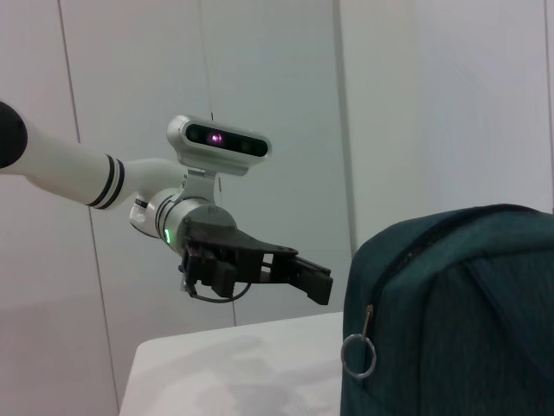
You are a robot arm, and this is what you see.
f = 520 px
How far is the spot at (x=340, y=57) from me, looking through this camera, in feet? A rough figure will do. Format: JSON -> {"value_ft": 5}
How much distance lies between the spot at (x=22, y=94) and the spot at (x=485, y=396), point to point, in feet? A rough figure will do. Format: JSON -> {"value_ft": 5}
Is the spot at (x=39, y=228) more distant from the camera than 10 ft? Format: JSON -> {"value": false}
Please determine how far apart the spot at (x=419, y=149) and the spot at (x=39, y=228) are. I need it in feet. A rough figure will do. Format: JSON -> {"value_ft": 3}
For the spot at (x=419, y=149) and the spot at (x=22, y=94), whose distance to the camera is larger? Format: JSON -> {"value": "spot at (x=22, y=94)"}
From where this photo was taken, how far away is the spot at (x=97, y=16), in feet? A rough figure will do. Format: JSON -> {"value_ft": 4}
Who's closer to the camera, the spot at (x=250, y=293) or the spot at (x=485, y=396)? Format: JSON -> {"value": "spot at (x=485, y=396)"}
